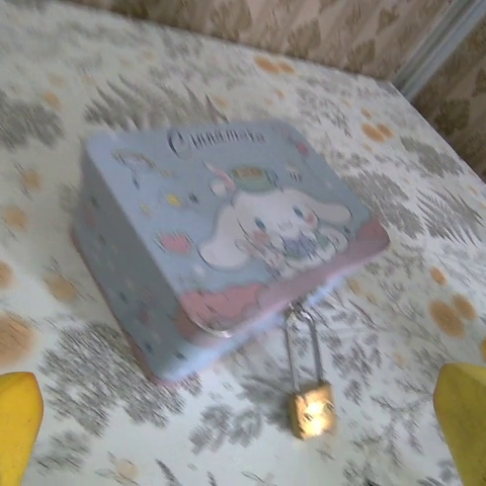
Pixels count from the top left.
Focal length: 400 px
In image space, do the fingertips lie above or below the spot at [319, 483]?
Above.

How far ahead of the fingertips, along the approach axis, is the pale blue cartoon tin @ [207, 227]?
118 mm.

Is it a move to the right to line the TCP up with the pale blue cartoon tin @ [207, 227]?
No.

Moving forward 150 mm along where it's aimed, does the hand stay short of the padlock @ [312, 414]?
No.

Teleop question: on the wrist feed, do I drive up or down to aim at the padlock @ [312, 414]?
Down.

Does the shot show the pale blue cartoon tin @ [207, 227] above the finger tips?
Yes.

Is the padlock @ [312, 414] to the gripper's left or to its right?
Right.

